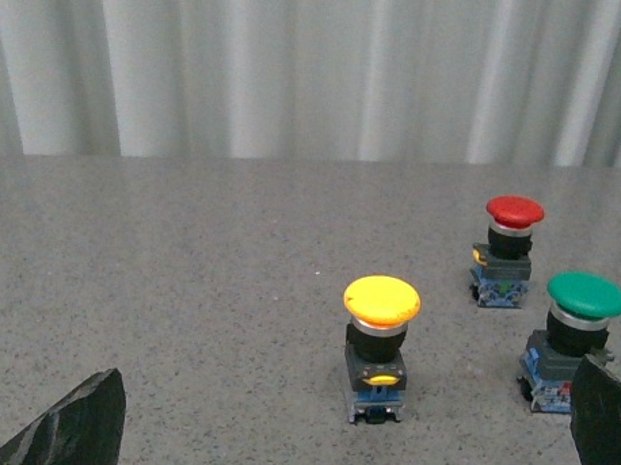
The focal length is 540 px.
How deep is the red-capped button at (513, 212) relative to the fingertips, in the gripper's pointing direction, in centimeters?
25.4
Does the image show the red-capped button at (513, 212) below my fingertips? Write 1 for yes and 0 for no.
0
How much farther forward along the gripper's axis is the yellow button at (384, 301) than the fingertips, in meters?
0.147
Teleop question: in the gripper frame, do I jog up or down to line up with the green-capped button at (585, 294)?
down
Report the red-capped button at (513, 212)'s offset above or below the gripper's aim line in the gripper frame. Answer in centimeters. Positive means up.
-8.2
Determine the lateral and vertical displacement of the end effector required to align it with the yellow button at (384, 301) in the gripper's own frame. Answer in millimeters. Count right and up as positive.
38, -83
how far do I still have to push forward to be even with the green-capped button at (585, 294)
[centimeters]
15.9
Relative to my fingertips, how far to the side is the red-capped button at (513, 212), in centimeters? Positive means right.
14.1
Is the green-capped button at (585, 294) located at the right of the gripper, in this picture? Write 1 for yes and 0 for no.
1
